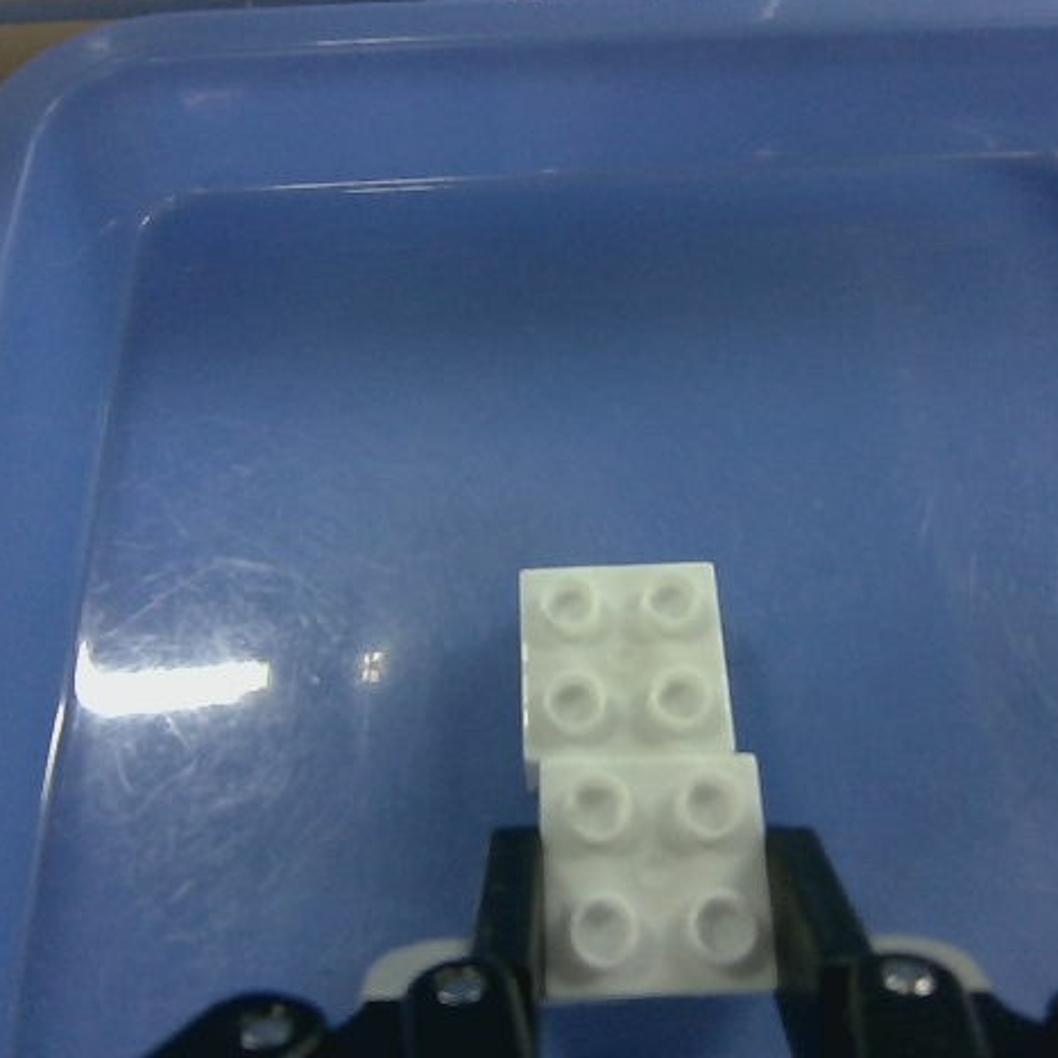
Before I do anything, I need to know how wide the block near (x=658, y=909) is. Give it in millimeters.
30
